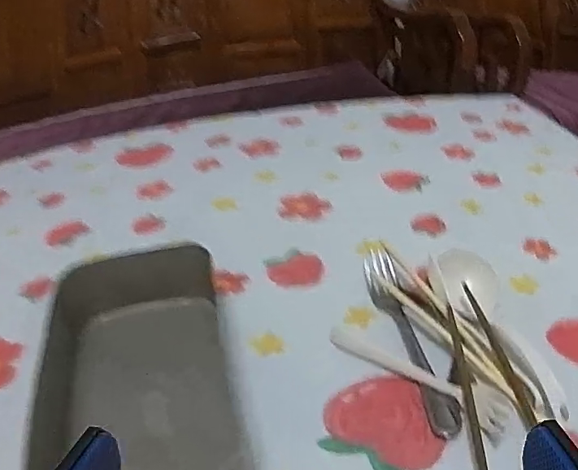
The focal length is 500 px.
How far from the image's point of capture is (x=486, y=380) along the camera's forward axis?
30.9 centimetres

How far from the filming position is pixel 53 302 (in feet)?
1.08

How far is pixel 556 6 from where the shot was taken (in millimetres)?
1367

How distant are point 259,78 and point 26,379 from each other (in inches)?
45.14

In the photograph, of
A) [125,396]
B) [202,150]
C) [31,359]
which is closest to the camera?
[125,396]

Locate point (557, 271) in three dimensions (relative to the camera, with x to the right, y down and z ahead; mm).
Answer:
(243, 29, 406)

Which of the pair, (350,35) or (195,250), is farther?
(350,35)

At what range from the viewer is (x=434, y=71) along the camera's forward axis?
999 millimetres

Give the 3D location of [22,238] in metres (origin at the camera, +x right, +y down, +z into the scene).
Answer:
(-0.307, -0.003, 0.518)

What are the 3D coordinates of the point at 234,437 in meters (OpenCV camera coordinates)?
(-0.035, 0.124, 0.291)

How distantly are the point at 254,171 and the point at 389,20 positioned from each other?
2.840ft

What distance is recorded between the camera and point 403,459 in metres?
0.27

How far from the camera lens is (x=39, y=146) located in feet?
3.59

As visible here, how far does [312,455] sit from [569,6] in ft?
5.57

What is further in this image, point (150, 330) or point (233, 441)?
point (150, 330)

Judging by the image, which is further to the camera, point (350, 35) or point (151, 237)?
point (350, 35)

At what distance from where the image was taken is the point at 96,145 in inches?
28.83

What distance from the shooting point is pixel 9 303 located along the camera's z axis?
0.42m

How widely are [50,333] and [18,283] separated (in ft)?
0.56

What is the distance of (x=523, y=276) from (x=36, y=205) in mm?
565

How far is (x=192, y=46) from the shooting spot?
4.290ft

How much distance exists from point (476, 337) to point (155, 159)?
0.49m

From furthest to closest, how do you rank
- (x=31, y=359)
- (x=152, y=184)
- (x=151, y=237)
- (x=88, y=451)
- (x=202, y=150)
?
(x=202, y=150)
(x=152, y=184)
(x=151, y=237)
(x=31, y=359)
(x=88, y=451)
